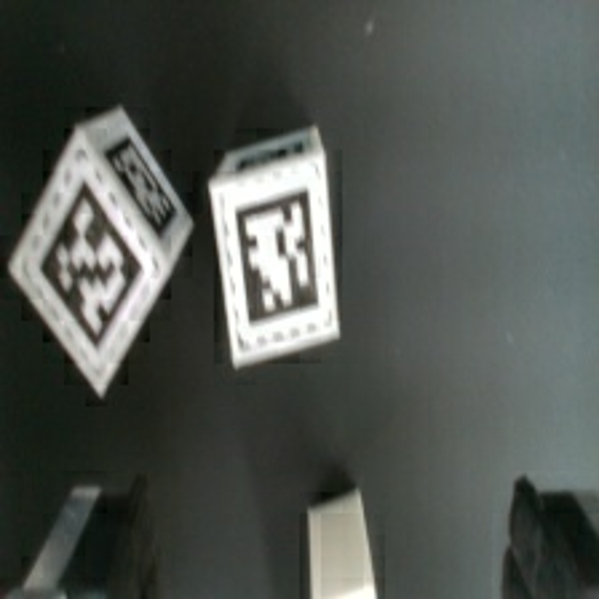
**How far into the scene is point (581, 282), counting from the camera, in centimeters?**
Close to 15.3 centimeters.

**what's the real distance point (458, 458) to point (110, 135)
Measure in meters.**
Straight line: 0.139 meters.

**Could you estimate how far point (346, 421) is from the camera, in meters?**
Maybe 0.160 meters.

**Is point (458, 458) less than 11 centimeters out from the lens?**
No

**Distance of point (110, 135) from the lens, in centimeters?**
Maybe 12.4 centimeters.

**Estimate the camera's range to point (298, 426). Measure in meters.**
The depth is 0.160 meters.

